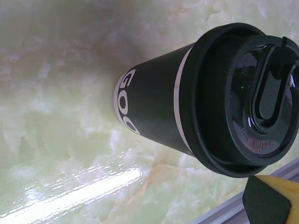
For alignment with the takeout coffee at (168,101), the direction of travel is right.
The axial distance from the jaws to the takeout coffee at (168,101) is 5.8 cm.
